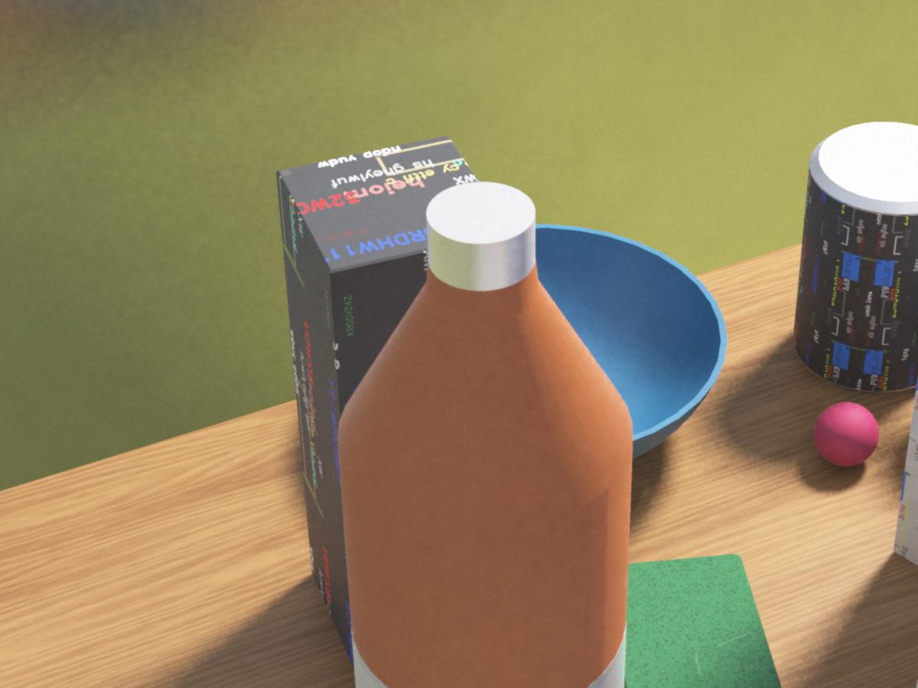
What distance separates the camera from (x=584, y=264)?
1035 mm

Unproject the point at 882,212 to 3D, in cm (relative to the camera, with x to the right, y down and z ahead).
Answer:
(18.7, -5.8, 94.1)

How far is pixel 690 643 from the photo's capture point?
833 mm

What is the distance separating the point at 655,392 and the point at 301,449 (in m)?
0.198

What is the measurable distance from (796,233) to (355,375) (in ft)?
2.280

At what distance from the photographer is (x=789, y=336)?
1.045m

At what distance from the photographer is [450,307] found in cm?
59.0

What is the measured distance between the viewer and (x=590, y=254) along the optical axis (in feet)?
3.392

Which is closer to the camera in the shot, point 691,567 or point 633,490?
point 691,567

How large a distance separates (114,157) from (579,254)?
27.4cm

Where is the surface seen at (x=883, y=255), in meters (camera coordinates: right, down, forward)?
(0.191, -0.040, 0.955)

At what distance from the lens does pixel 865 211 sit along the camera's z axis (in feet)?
3.097

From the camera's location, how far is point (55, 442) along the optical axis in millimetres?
1236

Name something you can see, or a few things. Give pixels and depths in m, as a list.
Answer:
- ball (846, 434): 0.949 m

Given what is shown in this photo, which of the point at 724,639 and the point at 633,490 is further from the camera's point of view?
the point at 633,490

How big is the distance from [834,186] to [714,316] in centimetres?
8.1

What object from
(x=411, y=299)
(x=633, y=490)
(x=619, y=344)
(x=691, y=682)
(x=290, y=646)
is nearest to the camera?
(x=411, y=299)

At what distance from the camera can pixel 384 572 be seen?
62.6cm
